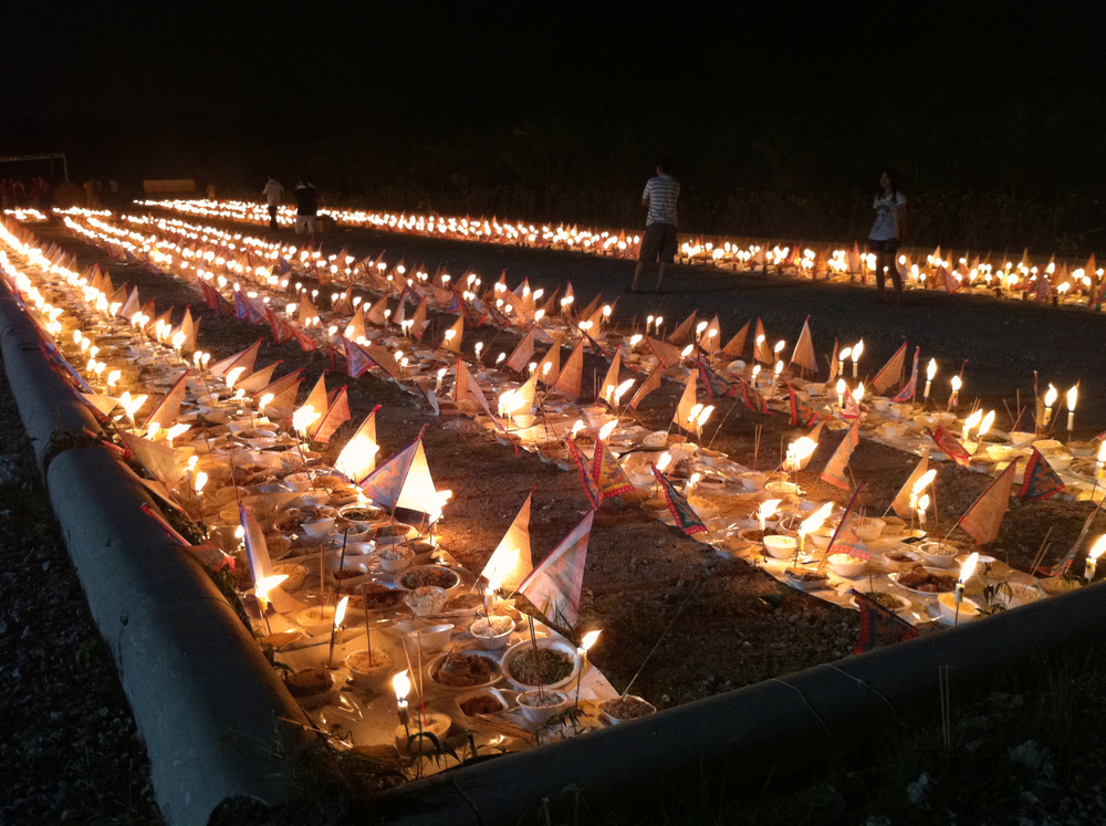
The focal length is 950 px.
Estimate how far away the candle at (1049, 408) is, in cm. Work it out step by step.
Edge pixels: (1055, 387), (1043, 430)
True span ≈ 26.4 cm
Span in pixels = sqrt((1055 - 1043)^2 + (430 - 387)^2) = 45 px
Distance from the camera = focal length * true span / span in pixels = 950 * 26.4 / 45 = 557.3 cm
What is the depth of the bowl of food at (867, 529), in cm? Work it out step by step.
Edge pixels: (852, 527), (884, 527)
True span ≈ 14.9 cm
Span in pixels = 884 - 852 = 32 px
Distance from the camera = focal length * true span / span in pixels = 950 * 14.9 / 32 = 442.3 cm
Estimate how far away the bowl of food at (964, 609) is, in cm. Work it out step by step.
Edge pixels: (938, 606), (978, 606)
True span ≈ 15.9 cm
Span in pixels = 978 - 938 = 40 px
Distance from the camera = focal length * true span / span in pixels = 950 * 15.9 / 40 = 377.6 cm
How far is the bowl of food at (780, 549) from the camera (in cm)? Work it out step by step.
Edge pixels: (764, 545), (797, 545)
True span ≈ 15.6 cm
Span in pixels = 797 - 764 = 33 px
Distance from the camera = focal length * true span / span in pixels = 950 * 15.6 / 33 = 449.1 cm
